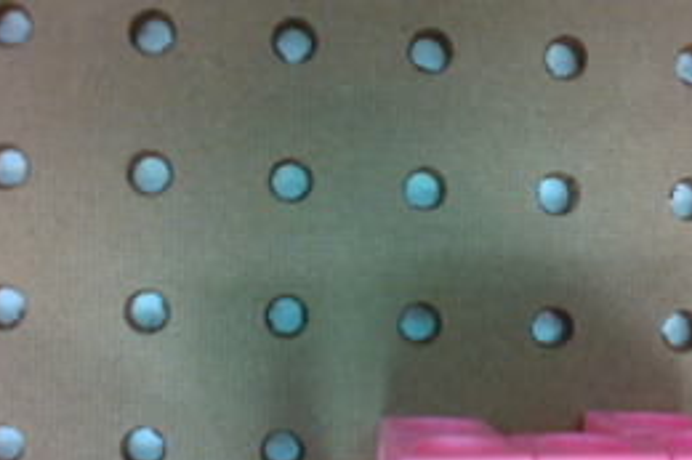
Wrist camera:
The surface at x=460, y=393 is 0.0 centimeters above the table.
